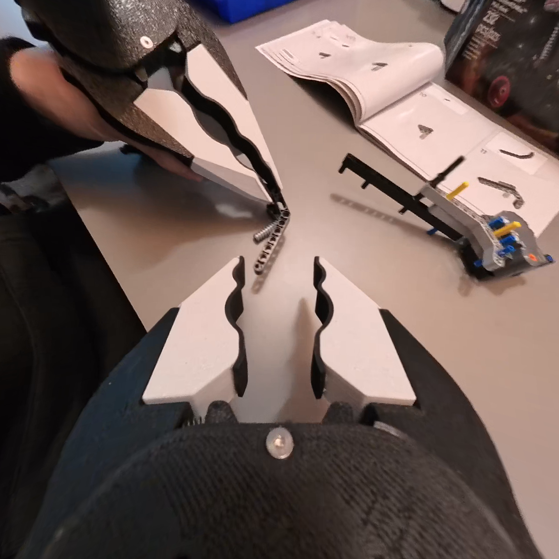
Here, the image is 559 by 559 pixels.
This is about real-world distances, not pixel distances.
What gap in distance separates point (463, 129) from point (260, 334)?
307 millimetres

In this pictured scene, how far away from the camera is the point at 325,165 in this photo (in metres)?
0.23

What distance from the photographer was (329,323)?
0.278 ft

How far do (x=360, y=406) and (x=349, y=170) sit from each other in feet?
0.75

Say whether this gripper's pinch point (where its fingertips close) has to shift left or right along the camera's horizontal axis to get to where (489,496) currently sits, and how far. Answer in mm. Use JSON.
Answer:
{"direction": "right", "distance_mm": 41}

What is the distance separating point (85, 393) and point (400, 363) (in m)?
0.22

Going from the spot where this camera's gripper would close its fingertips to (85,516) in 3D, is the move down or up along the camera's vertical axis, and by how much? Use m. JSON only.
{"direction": "down", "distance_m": 0.055}

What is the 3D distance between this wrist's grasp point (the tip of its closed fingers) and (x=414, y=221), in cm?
14.3

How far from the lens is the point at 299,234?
20.6 cm

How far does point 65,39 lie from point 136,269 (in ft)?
0.44

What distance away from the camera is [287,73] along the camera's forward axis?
11.28 inches

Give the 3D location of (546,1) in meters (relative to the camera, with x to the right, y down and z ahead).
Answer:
(0.234, -0.244, 0.206)

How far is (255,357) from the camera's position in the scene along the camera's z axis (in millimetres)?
167

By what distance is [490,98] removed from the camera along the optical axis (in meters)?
0.27

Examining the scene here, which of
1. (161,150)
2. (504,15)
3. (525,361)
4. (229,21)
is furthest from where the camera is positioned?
(229,21)

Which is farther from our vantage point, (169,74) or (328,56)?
(328,56)

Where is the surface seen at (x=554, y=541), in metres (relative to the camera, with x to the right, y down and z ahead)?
(0.158, 0.151, 0.134)

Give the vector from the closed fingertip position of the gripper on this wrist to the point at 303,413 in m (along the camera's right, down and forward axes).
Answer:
(0.016, 0.103, 0.003)

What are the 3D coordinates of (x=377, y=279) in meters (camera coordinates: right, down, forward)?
(0.080, 0.000, 0.192)

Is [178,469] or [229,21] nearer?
[178,469]

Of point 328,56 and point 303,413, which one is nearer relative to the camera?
point 303,413

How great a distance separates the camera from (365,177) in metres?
0.20

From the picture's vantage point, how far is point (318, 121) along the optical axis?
25.9 centimetres

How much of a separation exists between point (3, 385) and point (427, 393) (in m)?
0.22

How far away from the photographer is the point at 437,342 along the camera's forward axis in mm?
174

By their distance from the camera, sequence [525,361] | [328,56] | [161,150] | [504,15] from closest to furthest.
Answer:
1. [161,150]
2. [525,361]
3. [504,15]
4. [328,56]

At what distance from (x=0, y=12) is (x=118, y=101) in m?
0.43
